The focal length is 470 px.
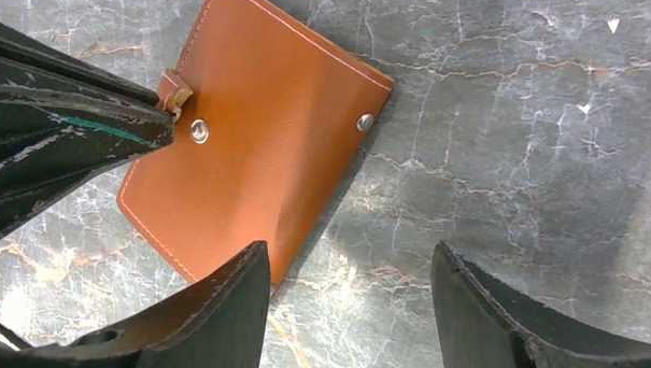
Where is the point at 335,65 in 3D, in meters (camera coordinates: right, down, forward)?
(0.004, -0.040, 0.157)

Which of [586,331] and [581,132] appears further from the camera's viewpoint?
[581,132]

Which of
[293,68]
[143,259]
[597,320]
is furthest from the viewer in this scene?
[143,259]

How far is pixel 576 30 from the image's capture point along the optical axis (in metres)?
0.131

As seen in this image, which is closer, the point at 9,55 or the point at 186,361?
the point at 186,361

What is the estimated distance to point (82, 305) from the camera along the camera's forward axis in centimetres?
24.1

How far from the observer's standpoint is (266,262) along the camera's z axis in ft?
0.458

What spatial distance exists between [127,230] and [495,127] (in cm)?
17.0

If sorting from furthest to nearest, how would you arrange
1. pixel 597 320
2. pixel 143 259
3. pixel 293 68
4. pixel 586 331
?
1. pixel 143 259
2. pixel 293 68
3. pixel 597 320
4. pixel 586 331

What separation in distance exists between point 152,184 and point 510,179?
13.5 cm

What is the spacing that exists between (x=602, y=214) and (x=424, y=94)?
0.066m

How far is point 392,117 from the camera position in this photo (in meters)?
0.159

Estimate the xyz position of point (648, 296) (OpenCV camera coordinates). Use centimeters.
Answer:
(9.3, 3.2, 12.7)

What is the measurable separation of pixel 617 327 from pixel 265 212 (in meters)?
0.120

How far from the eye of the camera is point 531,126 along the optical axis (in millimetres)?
138

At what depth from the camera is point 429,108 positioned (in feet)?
0.500

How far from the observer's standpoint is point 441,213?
153 millimetres

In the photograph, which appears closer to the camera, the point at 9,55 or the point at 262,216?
the point at 9,55

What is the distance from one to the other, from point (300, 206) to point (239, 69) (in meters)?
0.054

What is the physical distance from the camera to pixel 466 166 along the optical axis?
14.8cm

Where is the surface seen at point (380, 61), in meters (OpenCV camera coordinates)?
(0.019, -0.042, 0.159)

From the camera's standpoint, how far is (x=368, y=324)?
0.552 feet

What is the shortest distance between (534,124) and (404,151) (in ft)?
0.138
